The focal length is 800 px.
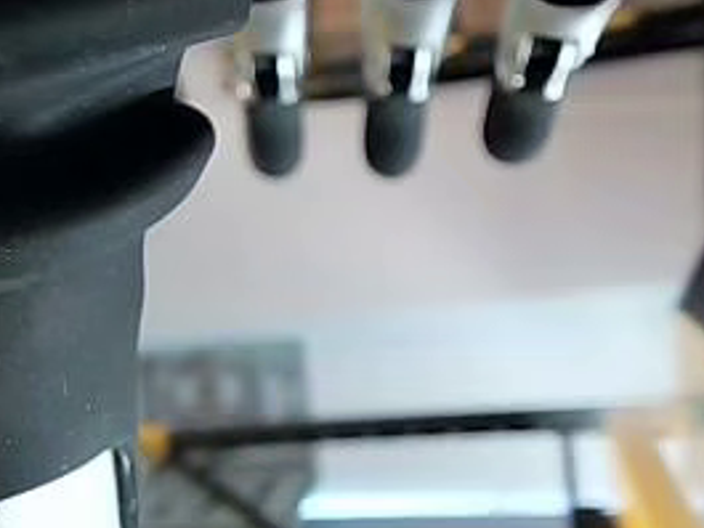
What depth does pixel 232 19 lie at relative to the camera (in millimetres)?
60

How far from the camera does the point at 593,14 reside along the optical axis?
142 millimetres

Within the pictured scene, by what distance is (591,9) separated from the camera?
0.138 metres

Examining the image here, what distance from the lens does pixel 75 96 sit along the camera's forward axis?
0.192ft

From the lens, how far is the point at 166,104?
6.5 cm

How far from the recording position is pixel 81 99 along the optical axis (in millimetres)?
59

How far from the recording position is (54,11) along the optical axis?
49mm

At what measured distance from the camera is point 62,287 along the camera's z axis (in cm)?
6.5

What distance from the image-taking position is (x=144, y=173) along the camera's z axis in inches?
2.40
